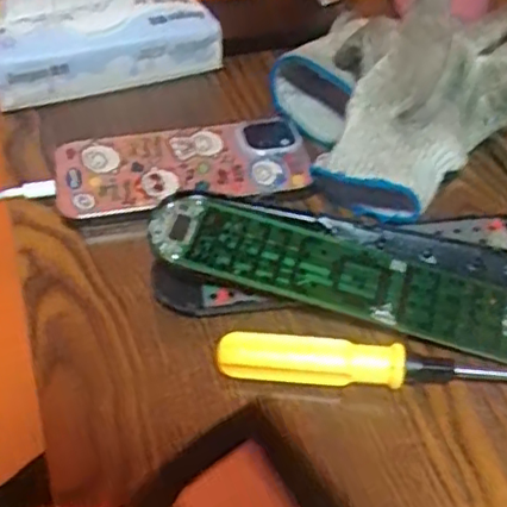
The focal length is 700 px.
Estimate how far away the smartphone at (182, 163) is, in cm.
40.2
